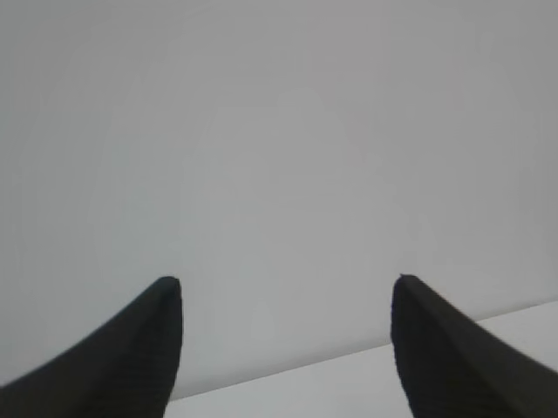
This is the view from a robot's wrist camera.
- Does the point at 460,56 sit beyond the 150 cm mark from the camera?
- Nope.
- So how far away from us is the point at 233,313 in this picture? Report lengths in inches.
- Looks like 27.2 in.
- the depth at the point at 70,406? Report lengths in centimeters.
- It's about 6.4 cm away.
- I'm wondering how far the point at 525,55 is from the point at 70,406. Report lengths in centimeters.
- About 75.6 cm, straight-line.
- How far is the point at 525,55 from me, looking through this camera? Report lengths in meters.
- It's roughly 0.656 m from the lens.
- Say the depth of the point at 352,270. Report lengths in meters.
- 0.721 m from the camera.
